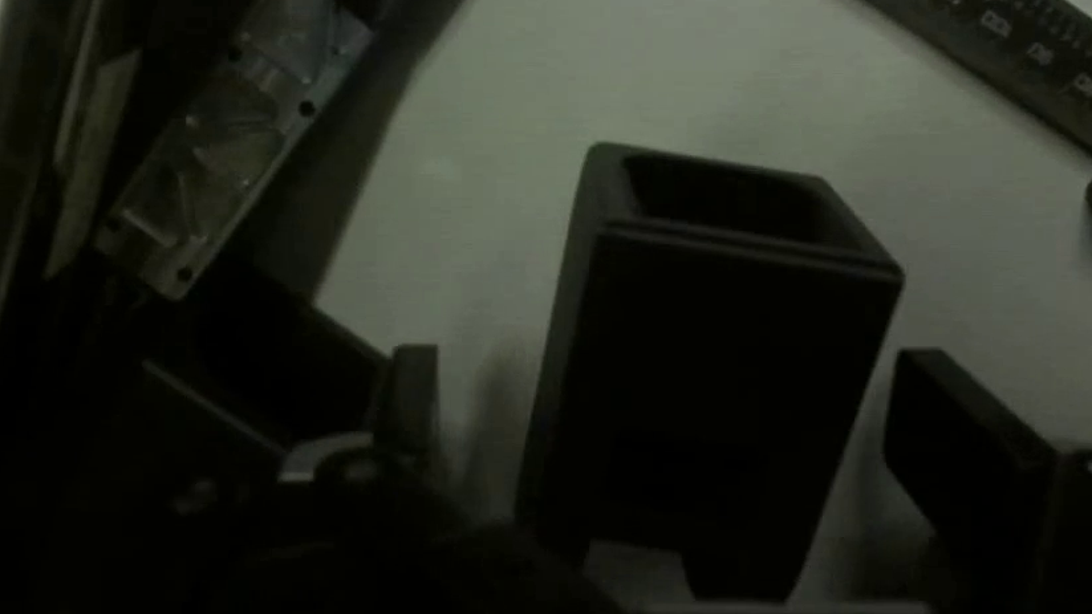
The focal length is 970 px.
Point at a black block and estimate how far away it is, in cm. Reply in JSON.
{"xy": [727, 275], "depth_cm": 14.5}
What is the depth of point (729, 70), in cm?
17.7
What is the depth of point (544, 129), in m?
0.183
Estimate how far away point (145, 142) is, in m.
0.176
